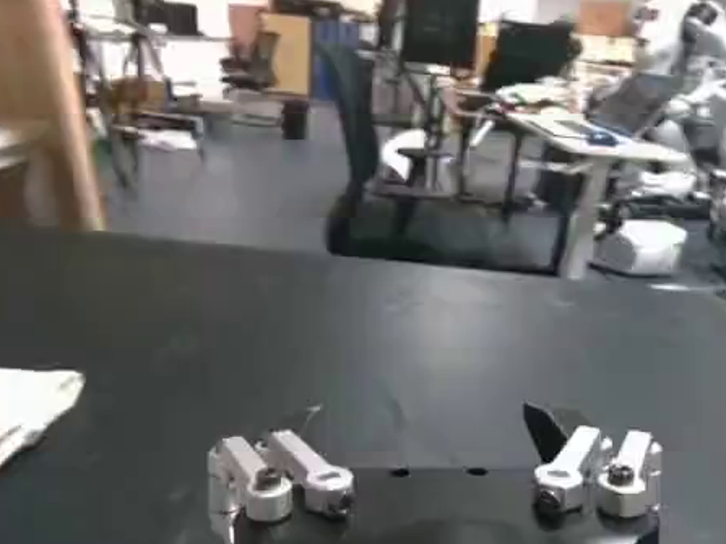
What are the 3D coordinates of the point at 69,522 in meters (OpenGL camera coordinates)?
(-0.153, -0.130, -0.280)

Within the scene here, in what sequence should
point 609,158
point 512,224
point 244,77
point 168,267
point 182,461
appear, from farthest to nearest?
point 244,77
point 512,224
point 609,158
point 168,267
point 182,461

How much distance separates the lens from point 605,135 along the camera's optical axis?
1.472 m

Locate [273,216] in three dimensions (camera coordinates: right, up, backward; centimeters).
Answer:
(-54.1, 33.6, -332.0)

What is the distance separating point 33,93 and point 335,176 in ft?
10.118

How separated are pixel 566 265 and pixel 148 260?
1470 millimetres

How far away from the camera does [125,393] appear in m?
0.381

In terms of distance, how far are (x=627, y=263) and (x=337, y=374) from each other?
250.7 cm

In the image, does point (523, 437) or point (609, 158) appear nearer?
point (523, 437)

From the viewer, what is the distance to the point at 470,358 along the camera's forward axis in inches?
17.55

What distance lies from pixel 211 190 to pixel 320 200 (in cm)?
73.1

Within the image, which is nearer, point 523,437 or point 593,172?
point 523,437

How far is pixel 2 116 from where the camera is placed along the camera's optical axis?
1.357 metres

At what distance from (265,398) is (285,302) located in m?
0.150

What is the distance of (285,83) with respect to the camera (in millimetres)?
6550

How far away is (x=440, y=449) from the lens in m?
0.341

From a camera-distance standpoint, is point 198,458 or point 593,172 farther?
point 593,172

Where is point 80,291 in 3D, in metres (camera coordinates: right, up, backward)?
(-0.267, -0.019, -0.519)

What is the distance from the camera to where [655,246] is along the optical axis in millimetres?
2513

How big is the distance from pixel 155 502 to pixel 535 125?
1.705 m

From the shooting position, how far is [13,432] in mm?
314

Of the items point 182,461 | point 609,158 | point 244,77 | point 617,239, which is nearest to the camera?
point 182,461

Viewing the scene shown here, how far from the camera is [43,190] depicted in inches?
49.10
